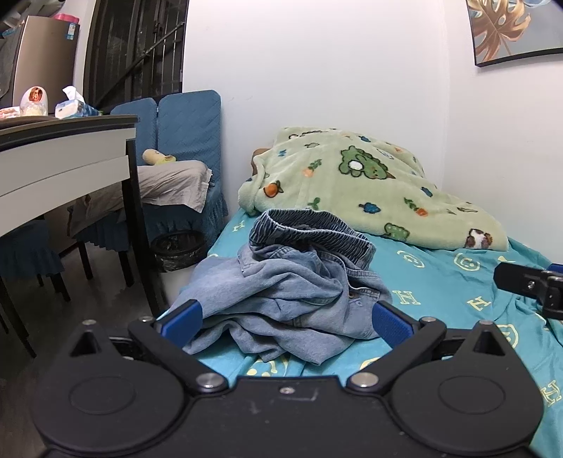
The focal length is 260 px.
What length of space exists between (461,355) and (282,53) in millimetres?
1426

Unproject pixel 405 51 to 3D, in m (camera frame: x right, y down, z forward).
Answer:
(0.634, -1.025, 1.027)

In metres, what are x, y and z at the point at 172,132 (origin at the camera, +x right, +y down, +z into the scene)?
(-0.584, -0.558, 1.156)

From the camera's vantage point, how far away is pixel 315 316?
30.3 centimetres

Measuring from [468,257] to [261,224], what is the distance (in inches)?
22.26

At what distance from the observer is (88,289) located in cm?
102.1

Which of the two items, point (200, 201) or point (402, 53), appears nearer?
point (200, 201)

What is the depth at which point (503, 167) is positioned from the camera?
777 millimetres

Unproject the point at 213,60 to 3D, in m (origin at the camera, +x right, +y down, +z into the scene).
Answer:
(-0.390, -0.956, 1.098)

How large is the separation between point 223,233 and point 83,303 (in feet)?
2.768

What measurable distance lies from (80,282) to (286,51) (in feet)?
5.293

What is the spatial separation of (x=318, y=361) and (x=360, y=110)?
1262mm

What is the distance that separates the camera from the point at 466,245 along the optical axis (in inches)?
24.04

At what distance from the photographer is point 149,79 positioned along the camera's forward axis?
1210 mm

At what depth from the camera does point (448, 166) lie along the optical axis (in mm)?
1234

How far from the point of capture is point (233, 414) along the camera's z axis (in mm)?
48

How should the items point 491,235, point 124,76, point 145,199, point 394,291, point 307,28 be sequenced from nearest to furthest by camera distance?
point 394,291 → point 491,235 → point 145,199 → point 307,28 → point 124,76

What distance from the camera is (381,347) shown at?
0.325m

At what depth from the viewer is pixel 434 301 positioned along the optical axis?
1.416 feet

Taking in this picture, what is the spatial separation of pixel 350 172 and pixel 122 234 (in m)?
0.946

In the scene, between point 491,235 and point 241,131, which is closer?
point 491,235

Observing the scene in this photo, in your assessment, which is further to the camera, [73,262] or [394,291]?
[73,262]

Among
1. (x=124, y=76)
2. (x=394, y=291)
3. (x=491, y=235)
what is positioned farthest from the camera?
(x=124, y=76)
